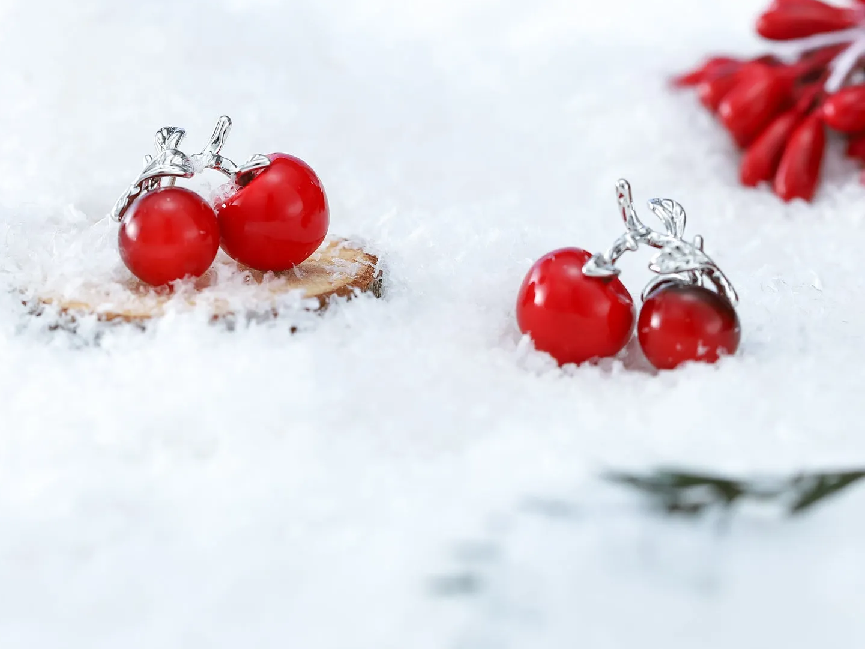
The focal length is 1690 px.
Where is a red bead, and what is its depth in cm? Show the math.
Location: (274, 215)
Edge pixels: (231, 257), (316, 175)
Span in pixels = √((316 − 231)² + (257 − 175)²) = 118 px
Real span ≈ 1.0 cm
Distance from the camera = focal length × real span ÷ span in pixels = 1690 × 1.0 ÷ 118 = 14.3 cm
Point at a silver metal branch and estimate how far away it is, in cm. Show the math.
Location: (184, 164)
Edge pixels: (111, 212), (265, 156)
Span in pixels = √((265 − 111)² + (212 − 156)²) = 164 px
Real span ≈ 1.4 cm
Distance from the camera = focal length × real span ÷ span in pixels = 1690 × 1.4 ÷ 164 = 14.4 cm
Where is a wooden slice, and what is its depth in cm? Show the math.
Location: (230, 289)
Edge pixels: (37, 308), (380, 274)
Span in pixels = √((380 − 37)² + (308 − 274)²) = 345 px
Real span ≈ 2.9 cm
Distance from the camera = focal length × real span ÷ span in pixels = 1690 × 2.9 ÷ 345 = 14.2 cm
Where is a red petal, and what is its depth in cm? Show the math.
Location: (802, 17)
Edge pixels: (759, 20), (858, 15)
Span in pixels = √((858 − 759)² + (20 − 15)²) = 99 px
Real span ≈ 1.2 cm
Distance from the camera = focal length × real span ÷ span in pixels = 1690 × 1.2 ÷ 99 = 20.5 cm
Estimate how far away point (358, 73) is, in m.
0.204
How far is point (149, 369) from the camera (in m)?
0.132
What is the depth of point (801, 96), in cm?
20.2
